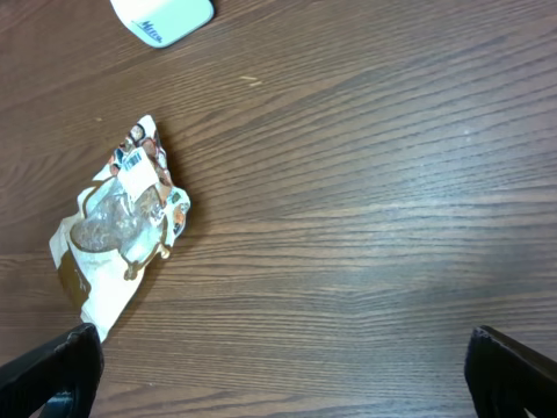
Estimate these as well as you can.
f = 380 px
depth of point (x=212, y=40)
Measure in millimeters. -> 406 mm
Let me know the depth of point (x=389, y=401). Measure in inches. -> 12.2 in
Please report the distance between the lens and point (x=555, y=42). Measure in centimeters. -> 28.0 cm
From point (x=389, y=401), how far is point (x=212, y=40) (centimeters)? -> 39.1 cm
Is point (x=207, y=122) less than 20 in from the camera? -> Yes
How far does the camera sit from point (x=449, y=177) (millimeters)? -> 304 mm
